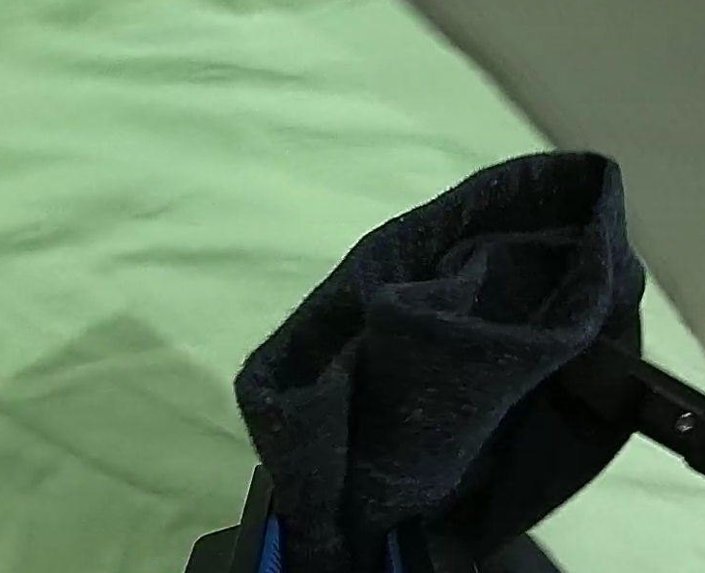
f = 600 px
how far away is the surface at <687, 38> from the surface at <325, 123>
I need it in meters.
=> Approx. 0.308 m.
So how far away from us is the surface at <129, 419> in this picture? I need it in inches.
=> Approx. 9.4 in.
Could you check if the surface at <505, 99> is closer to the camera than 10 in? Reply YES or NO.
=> NO.
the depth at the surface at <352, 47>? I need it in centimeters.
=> Approx. 37.9 cm.
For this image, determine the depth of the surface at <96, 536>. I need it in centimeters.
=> Approx. 21.2 cm.
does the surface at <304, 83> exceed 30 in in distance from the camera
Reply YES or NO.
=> NO.
